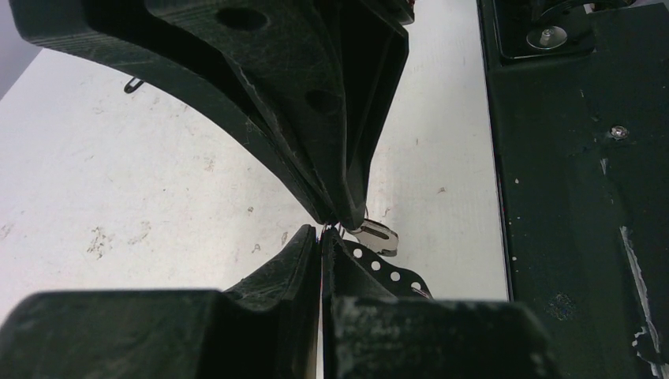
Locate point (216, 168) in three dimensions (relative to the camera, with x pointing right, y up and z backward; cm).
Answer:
(-11.1, 2.4, -32.8)

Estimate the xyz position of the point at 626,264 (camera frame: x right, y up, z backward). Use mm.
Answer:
(172, -42, -197)

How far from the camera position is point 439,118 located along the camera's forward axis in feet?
0.939

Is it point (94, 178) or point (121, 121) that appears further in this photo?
point (121, 121)

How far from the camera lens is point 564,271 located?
204mm

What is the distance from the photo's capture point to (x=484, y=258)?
8.70 inches

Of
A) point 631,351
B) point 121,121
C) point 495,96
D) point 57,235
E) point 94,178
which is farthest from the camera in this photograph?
point 121,121

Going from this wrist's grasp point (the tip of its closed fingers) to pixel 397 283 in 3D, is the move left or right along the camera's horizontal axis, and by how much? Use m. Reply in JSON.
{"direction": "right", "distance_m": 0.034}

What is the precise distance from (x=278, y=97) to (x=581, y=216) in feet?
0.727

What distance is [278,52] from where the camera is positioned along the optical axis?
0.065 meters

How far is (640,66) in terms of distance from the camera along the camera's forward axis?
0.845 ft

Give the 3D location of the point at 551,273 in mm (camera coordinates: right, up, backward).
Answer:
(133, -49, -206)

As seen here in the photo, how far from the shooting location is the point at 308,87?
7.8 cm

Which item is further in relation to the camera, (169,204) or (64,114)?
(64,114)

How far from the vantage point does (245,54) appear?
0.066m

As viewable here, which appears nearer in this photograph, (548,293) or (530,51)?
(548,293)

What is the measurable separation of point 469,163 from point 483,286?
9.2 cm

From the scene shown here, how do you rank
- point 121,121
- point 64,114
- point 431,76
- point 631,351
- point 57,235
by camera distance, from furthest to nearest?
point 64,114 > point 121,121 > point 57,235 > point 431,76 > point 631,351

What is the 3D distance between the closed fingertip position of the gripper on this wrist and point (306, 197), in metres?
0.027

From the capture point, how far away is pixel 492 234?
227 millimetres

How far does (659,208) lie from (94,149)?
52.3 centimetres

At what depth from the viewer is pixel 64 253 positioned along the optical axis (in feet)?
1.074

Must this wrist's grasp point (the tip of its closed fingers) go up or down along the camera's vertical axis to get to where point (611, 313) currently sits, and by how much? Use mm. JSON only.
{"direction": "down", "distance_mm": 50}

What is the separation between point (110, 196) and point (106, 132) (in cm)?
10.8

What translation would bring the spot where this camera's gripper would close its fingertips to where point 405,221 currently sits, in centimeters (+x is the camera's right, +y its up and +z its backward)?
(5.8, -0.3, -9.9)

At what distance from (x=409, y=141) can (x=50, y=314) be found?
0.272m

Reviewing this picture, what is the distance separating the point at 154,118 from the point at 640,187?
453 mm
